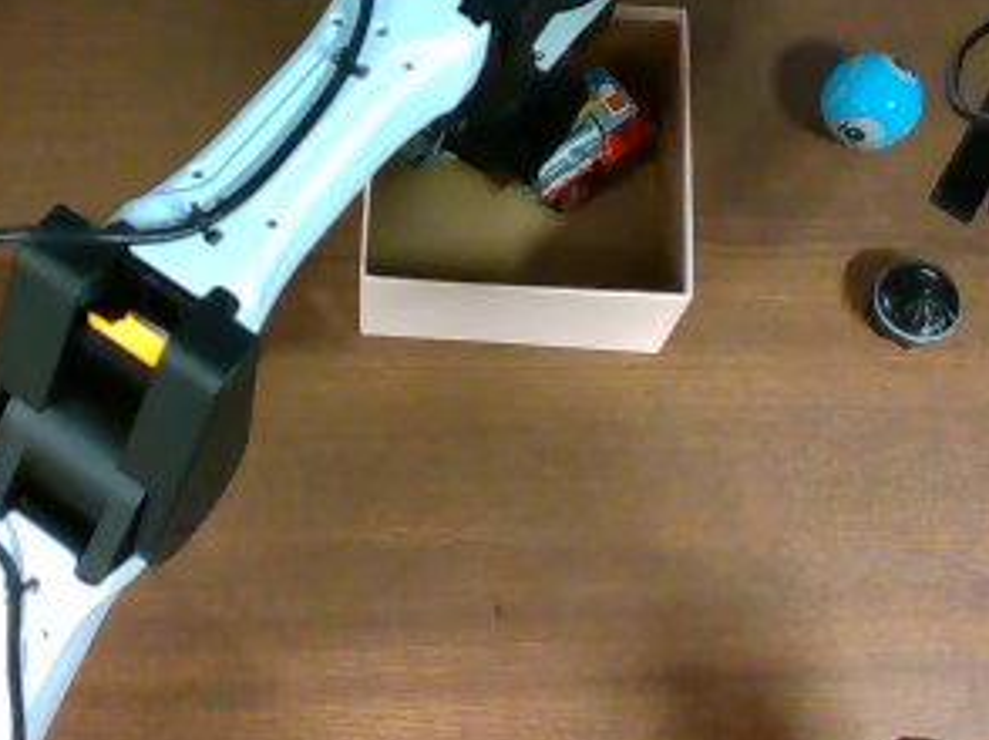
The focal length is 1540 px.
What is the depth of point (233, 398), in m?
0.54
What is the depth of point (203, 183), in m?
0.56
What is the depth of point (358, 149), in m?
0.59
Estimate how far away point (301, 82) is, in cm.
59.5
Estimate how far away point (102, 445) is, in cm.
56.8
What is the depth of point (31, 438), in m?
0.58
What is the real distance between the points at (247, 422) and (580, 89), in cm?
31.5
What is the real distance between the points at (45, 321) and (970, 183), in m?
0.42
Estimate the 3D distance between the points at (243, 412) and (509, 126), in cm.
29.5
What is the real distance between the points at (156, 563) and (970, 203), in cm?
40.0
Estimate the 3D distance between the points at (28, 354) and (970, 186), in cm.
43.0
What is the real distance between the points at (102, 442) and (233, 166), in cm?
11.3
